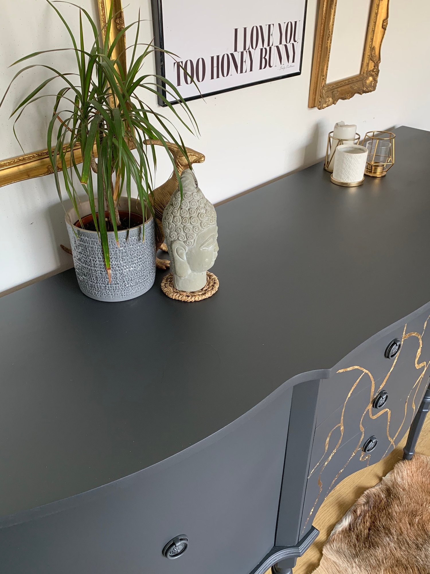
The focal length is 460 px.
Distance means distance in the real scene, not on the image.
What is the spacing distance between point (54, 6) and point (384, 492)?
161cm

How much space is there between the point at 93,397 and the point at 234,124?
828 millimetres

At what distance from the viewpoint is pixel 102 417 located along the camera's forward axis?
68 centimetres

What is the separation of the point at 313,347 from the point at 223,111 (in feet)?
2.25

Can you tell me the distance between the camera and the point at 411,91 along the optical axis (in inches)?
72.2

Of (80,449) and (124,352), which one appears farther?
(124,352)

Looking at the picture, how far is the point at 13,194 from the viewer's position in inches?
35.4

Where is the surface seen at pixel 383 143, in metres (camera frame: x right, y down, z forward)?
(0.55, -0.47, 1.53)

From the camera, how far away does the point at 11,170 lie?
2.82ft

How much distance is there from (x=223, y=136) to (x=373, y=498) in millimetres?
1225

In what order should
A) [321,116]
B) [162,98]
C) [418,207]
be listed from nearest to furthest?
[162,98] < [418,207] < [321,116]

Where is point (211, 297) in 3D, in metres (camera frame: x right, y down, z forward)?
(-0.01, 0.02, 0.92)

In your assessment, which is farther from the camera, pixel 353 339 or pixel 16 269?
pixel 16 269

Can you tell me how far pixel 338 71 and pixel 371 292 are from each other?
875mm

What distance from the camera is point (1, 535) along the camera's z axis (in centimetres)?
62

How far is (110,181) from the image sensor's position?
2.51ft

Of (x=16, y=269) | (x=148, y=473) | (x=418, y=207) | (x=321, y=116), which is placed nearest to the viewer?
(x=148, y=473)

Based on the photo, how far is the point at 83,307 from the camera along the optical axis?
0.89m

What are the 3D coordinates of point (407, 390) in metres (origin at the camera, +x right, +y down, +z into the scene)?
(0.51, 0.27, 1.22)

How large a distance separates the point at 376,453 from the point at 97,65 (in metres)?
1.15

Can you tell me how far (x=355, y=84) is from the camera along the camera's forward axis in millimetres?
1522

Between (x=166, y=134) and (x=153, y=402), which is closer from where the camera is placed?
(x=153, y=402)

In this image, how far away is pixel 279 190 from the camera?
1347 millimetres
